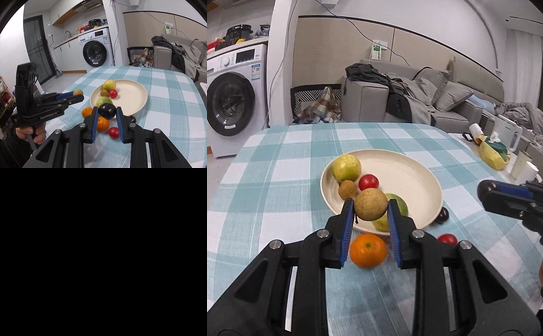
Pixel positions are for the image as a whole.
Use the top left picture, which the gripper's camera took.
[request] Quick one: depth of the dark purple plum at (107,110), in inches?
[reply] 4.5 inches
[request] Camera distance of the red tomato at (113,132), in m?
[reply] 0.163 metres
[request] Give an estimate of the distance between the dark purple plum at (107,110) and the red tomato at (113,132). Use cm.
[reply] 8.8 centimetres
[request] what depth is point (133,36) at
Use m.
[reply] 1.386 metres
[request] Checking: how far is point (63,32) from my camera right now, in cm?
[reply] 205.4 centimetres
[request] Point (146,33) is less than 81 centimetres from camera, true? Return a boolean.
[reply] false
